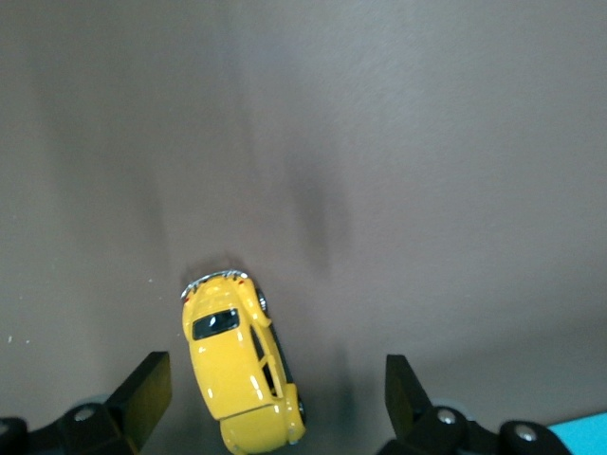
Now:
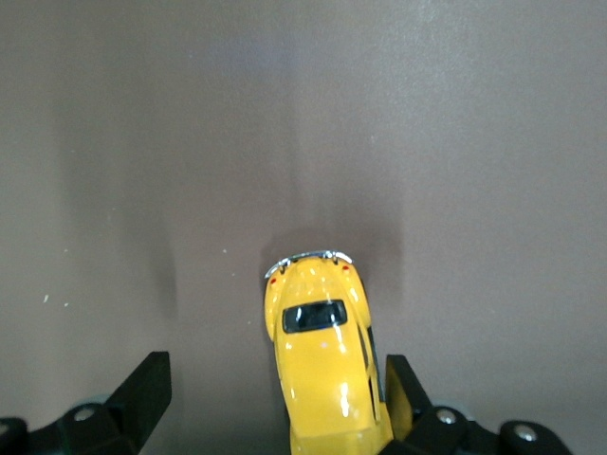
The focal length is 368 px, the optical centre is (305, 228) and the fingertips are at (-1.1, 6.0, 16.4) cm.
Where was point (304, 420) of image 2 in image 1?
[218, 406]
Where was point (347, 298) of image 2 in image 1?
[241, 306]
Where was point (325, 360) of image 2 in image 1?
[226, 358]
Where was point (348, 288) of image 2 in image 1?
[244, 298]
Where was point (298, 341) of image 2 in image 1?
[205, 345]
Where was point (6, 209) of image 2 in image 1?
out of view
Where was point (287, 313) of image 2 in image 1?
[196, 324]
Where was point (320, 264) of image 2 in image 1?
[222, 282]
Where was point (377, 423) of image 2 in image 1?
[278, 399]
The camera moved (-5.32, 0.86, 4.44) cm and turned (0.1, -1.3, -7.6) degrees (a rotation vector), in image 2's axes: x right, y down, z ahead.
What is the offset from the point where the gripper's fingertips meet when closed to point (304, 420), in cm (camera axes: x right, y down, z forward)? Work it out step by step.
Same point in image 1: (218, 406)
Lens distortion: small
With the camera's turn undone = (218, 406) rotated by (-0.1, 1.3, 7.6) degrees = (204, 393)
Shift in x = 204 - 304 = -100 px
Pixels from centre = 204 - 305 = -101 px
Depth = (focal length * move right - pixels from centre * move ahead) / shift = (368 * (-5.32) - (-101) * 4.44) / (-100) = (-1957.76 - (-448.44)) / (-100) = -1509.32 / (-100) = 15.1 cm
Right of the camera = (x - centre x) * depth / focal length = (304 - 305) * 15.1 / 368 = 0.0 cm
Down from the camera = (y - centre y) * depth / focal length = (420 - 228) * 15.1 / 368 = 7.9 cm
Offset = (right, down, depth) - fingertips = (0.0, 7.9, 15.1) - (-1.1, 6.0, 16.4) = (1.1, 1.9, -1.3) cm
Between the fingers? no
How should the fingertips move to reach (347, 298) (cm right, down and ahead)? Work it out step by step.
Same point in image 1: (241, 306)
Lens distortion: small
With the camera's turn undone = (241, 306) rotated by (-0.1, 1.3, 7.6) degrees = (240, 298)
Shift in x = 240 - 347 = -107 px
Pixels from centre = 240 - 305 = -65 px
Depth = (focal length * move right - pixels from centre * move ahead) / shift = (368 * (-5.32) - (-65) * 4.44) / (-107) = (-1957.76 - (-288.6)) / (-107) = -1669.16 / (-107) = 15.6 cm
Right of the camera = (x - centre x) * depth / focal length = (347 - 305) * 15.6 / 368 = 1.8 cm
Down from the camera = (y - centre y) * depth / focal length = (298 - 228) * 15.6 / 368 = 3.0 cm
Offset = (right, down, depth) - fingertips = (1.8, 3.0, 15.6) - (-1.1, 6.0, 16.4) = (2.9, -3.0, -0.8) cm
Between the fingers? no
